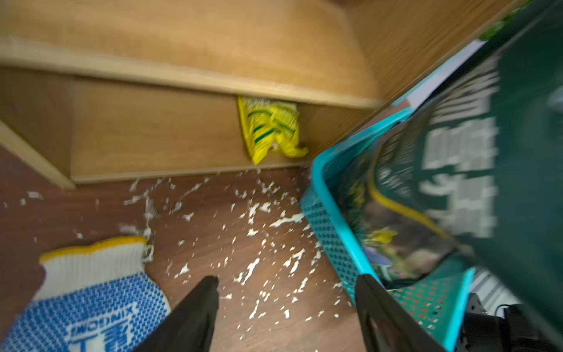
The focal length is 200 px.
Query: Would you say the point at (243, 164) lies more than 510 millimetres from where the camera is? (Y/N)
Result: N
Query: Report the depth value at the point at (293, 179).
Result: Approximately 336 millimetres
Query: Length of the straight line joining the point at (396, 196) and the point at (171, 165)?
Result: Approximately 242 millimetres
